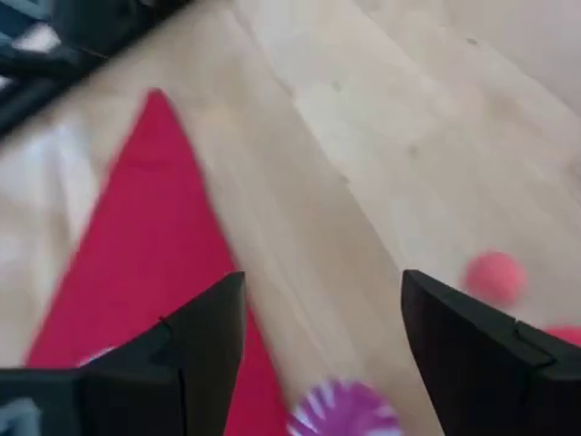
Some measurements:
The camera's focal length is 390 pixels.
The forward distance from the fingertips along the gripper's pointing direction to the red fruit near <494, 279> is 0.081 meters.
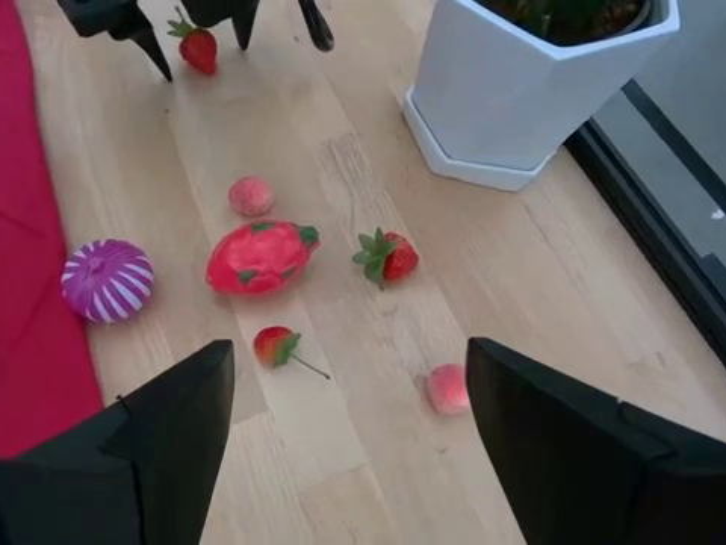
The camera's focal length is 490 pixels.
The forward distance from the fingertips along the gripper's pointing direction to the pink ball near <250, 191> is 0.252 meters.
